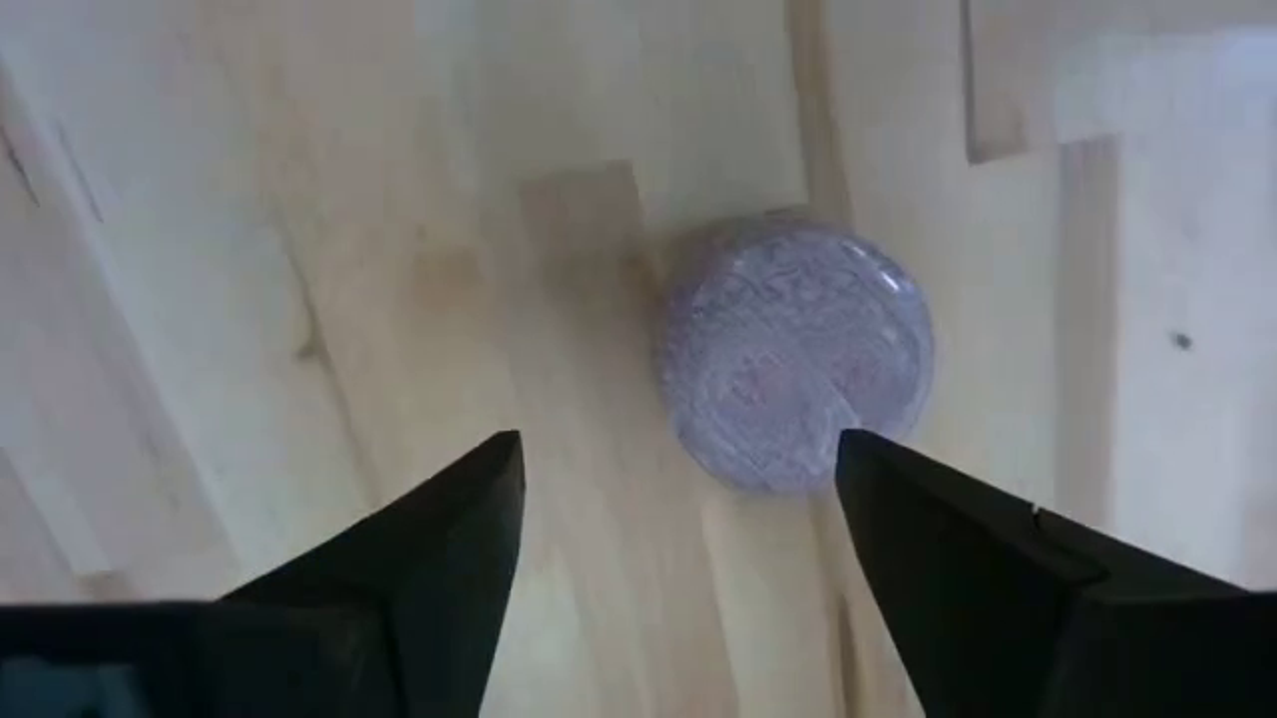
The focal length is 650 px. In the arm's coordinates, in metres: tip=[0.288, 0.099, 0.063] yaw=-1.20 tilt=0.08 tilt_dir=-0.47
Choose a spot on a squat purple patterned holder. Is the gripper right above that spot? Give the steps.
Squat purple patterned holder: pixel (793, 358)
Where the gripper would land: (673, 397)
Gap right in the image: about 0.026 m
Gap up in the image: about 0.008 m
Image right, in the arm's axes = (cos(yaw), sin(yaw)) = (cos(-1.20), sin(-1.20)) = (0.362, -0.932)
Image up, in the arm's axes = (-sin(yaw), cos(yaw)) = (0.932, 0.362)
Move = gap right * image right + gap up * image up = 0.026 * (0.362, -0.932) + 0.008 * (0.932, 0.362) = (0.017, -0.021) m
Target = tip + move = (0.288, 0.099) + (0.017, -0.021) = (0.305, 0.078) m
Length of the move = sqrt(0.017^2 + (-0.021)^2) = 0.027 m
Lined up (within 0.02 m)? 0.027 >= 0.02, so no
